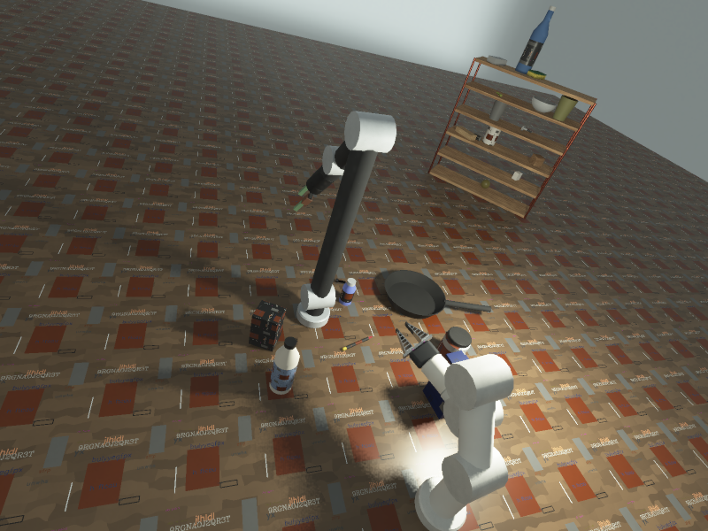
Q1. I want the one farther from the camera, the pan located at [419, 296] or the box located at [266, 325].
A1. The pan.

Q2. Compute the norm of the vector from the pan located at [419, 296] to the jar located at [455, 341]. Use centimeters.
A2. Roughly 32 centimeters.

Q3. Guess how far the bottle located at [348, 292] is from the lens. Use centimeters.
A3. Roughly 132 centimeters.

Q4. Depth check: which is nearer the camera, the spot at pixel [420, 300] or the jar located at [455, 341]?
A4. The jar located at [455, 341].

Q5. What's the distance from my viewpoint to the spot at pixel [415, 283]? Use centimeters.
A5. Roughly 155 centimeters.

Q6. Distance of the box located at [266, 325] relative to the bottle located at [348, 292]? Use centimeters.
A6. Roughly 34 centimeters.

Q7. Of the spot at pixel [536, 494] and the spot at pixel [445, 243], which lies nearer to the camera?
A7. The spot at pixel [536, 494].

